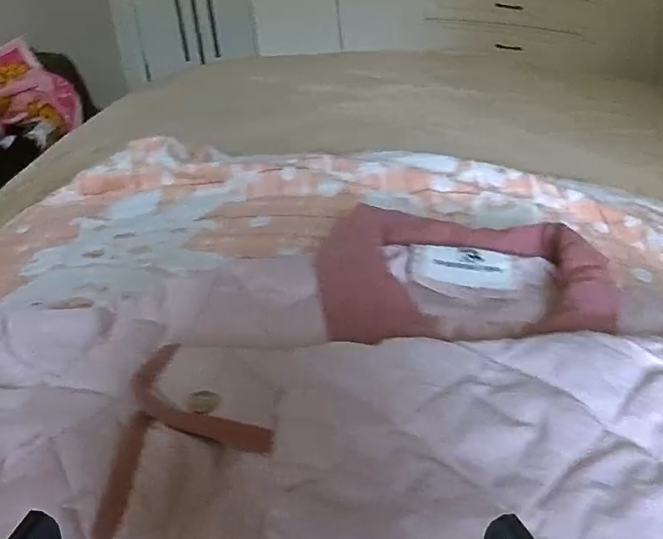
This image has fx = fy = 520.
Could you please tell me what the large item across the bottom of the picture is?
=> It is a pale quilted jacket with darker trim.
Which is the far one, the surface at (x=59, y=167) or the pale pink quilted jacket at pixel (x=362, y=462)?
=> Farther: the surface at (x=59, y=167)
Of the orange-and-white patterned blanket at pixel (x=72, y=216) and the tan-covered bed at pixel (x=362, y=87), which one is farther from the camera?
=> The tan-covered bed lies farther out.
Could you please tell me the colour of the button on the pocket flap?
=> The button is a gold or brassy colour.
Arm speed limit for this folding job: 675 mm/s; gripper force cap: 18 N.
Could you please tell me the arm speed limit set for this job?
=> 675 mm/s
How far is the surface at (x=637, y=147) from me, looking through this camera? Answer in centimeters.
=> 79.6 cm, roughly.
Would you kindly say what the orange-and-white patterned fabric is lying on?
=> The tan-covered bed
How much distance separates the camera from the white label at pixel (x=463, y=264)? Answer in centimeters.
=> Around 40.1 cm.
